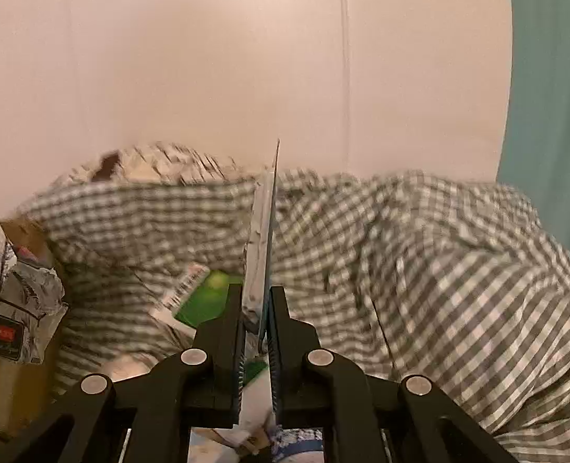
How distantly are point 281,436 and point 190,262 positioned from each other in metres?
0.292

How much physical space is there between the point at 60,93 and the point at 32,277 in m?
0.331

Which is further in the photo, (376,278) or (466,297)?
(376,278)

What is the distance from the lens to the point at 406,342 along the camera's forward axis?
0.301 meters

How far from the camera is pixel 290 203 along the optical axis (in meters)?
0.438

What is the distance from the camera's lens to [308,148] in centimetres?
47.1

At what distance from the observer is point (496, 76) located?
1.413 feet

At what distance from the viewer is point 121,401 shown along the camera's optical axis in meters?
0.060

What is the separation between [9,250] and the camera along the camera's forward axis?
0.115 metres

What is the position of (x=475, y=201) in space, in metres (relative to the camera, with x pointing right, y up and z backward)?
(0.255, 0.035, -0.375)

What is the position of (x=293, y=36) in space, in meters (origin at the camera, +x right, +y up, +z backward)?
(0.017, 0.261, -0.379)

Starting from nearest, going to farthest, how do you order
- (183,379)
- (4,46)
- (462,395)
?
1. (183,379)
2. (462,395)
3. (4,46)

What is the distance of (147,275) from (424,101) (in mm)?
507

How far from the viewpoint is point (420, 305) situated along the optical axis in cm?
28.4

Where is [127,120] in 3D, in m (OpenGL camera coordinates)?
(-0.228, 0.161, -0.409)

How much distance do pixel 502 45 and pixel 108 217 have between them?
0.693 metres

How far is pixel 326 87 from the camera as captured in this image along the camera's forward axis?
42.4 cm

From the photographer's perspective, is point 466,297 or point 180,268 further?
point 180,268

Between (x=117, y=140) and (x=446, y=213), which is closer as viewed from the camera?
(x=446, y=213)

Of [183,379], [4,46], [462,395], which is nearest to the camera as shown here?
[183,379]

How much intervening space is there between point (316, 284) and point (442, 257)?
0.643 ft

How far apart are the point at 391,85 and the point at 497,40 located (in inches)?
9.48

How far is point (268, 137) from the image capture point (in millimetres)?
455
